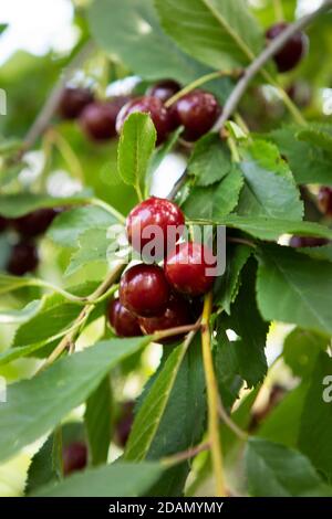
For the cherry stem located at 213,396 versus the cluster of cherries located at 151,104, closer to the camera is the cherry stem.
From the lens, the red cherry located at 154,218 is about 39.3 centimeters away.
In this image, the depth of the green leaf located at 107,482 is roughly 34.3 centimeters.
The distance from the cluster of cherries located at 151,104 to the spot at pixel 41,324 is 10.6 centimeters.
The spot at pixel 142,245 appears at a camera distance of 40.0 centimeters.
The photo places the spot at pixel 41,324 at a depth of 42.4 centimeters.
